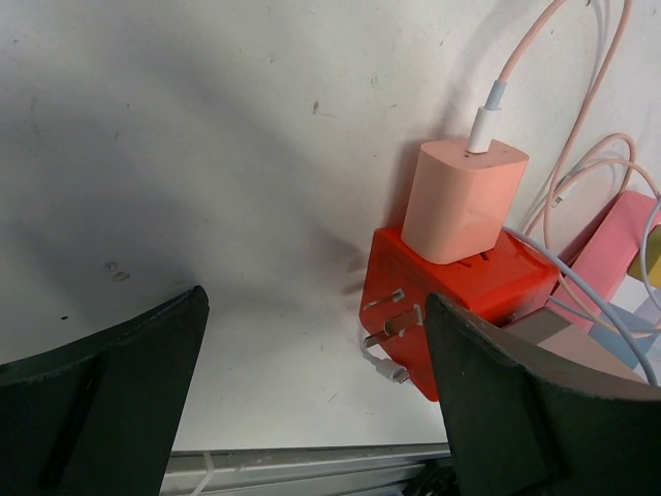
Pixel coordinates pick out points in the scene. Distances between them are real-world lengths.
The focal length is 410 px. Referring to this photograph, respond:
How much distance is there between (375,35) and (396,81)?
19 millimetres

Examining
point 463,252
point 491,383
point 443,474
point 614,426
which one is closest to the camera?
point 614,426

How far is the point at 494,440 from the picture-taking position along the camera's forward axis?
0.278 feet

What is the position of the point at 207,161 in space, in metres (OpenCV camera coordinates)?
(-0.037, -0.027, 0.124)

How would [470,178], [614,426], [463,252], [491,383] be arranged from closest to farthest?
1. [614,426]
2. [491,383]
3. [470,178]
4. [463,252]

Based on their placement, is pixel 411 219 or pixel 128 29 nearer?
pixel 128 29

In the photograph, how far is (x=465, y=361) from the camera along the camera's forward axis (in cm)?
10.3

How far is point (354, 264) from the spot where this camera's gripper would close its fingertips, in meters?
0.04

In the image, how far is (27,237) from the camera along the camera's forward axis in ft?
0.35

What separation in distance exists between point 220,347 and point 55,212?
0.09 meters

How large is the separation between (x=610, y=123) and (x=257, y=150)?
0.24 meters

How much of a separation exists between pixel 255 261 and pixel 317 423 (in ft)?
0.48

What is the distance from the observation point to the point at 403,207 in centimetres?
18.5

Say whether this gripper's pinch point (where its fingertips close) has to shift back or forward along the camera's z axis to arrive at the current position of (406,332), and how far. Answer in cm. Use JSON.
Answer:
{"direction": "forward", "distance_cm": 3.4}

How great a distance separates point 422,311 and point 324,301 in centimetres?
4.7

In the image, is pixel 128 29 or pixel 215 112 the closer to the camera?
pixel 128 29

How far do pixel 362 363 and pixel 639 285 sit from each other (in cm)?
50.2

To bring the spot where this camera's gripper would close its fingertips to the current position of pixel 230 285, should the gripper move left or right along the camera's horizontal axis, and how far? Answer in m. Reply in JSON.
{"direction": "left", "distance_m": 0.032}

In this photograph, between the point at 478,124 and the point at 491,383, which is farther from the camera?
the point at 478,124

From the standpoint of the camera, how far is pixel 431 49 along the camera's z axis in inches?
5.75

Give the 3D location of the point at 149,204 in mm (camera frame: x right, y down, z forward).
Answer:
(-54, -14, 121)

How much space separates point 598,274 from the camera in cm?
29.8

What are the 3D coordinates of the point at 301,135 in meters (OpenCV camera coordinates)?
(-0.009, -0.039, 0.137)

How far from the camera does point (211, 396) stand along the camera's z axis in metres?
0.19

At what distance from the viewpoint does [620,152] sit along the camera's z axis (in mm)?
280

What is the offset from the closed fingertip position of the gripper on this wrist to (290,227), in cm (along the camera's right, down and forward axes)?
(-0.9, -2.6, 0.7)

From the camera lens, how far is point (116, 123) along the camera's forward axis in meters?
0.10
